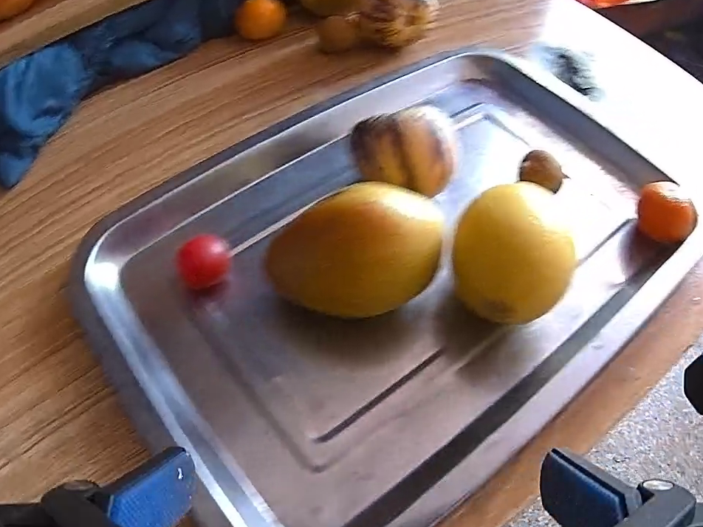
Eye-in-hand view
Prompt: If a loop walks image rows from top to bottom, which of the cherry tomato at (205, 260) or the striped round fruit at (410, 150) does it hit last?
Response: The cherry tomato.

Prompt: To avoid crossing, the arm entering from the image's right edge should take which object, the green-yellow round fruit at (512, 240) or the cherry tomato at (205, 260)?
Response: The green-yellow round fruit.

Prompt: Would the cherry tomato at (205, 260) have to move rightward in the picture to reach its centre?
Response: Yes.

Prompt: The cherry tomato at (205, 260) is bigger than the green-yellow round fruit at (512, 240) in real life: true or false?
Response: False.

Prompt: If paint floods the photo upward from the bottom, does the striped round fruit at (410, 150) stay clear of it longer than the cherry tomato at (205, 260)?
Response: Yes.

